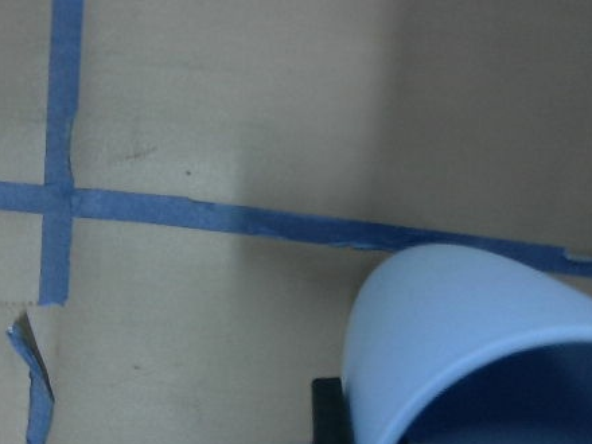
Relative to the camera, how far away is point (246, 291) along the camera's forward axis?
22.1cm

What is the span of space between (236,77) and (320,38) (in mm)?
31

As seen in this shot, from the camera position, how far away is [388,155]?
0.21 metres

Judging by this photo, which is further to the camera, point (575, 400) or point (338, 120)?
point (338, 120)

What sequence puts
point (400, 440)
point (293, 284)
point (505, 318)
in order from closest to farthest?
point (400, 440)
point (505, 318)
point (293, 284)

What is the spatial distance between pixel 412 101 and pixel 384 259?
55 mm

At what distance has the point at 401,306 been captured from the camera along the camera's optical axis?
17.6 cm

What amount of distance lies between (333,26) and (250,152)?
0.162ft

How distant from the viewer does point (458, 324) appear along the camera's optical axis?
0.15m

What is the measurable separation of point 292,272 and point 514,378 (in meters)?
0.08

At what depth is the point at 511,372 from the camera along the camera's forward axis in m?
0.20

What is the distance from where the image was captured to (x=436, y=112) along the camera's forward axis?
20.8 cm

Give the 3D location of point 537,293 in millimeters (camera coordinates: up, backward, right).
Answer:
(-20, -172, 66)

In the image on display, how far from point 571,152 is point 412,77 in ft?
0.20

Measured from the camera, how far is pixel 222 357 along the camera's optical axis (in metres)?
0.23

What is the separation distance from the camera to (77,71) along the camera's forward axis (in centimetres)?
20.3

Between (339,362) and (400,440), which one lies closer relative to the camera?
(400,440)

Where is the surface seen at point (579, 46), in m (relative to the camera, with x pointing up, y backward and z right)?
(0.058, -0.204, 0.094)

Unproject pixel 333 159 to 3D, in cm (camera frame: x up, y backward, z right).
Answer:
(2.1, -21.1, 1.3)

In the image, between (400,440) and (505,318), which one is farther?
(505,318)

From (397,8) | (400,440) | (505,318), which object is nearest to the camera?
(400,440)

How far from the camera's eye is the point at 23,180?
0.691 ft

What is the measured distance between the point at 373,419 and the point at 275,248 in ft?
0.30
